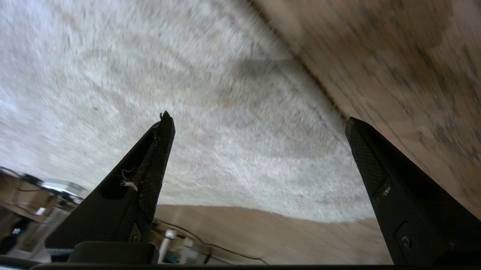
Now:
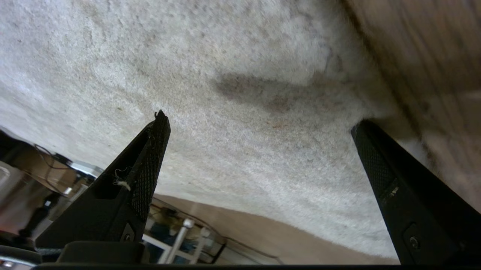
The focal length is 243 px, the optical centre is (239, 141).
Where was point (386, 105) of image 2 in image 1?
[300, 77]
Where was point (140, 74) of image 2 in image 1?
[113, 72]
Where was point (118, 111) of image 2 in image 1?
[95, 111]
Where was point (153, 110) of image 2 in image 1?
[127, 105]
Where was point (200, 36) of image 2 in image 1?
[160, 35]
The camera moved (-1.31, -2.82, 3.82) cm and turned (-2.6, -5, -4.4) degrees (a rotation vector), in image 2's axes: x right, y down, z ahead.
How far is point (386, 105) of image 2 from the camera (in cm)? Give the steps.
In image 1: (300, 77)
Lens distortion: small
Corrected for the turn = (300, 77) rotated by (2.6, 5, 4.4) degrees = (329, 69)
Parallax in x = 329 - 386 = -57 px
Pixels from centre = 329 - 239 = 90 px
Depth = (focal length * move right - pixels from centre * move ahead) / parallax = (243 * (-1.31) - 90 * 3.82) / (-57) = (-318.33 - 343.8) / (-57) = -662.13 / (-57) = 11.6 cm
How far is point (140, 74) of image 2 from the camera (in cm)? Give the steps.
In image 1: (113, 72)
Lens distortion: small
Corrected for the turn = (113, 72) rotated by (2.6, 5, 4.4) degrees = (143, 54)
Parallax in y = 54 - 74 = -20 px
Pixels from centre = 54 - 141 = -87 px
Depth = (focal length * move down - pixels from centre * move ahead) / parallax = (243 * (-2.82) - (-87) * 3.82) / (-20) = (-685.26 - (-332.34)) / (-20) = -352.92 / (-20) = 17.6 cm
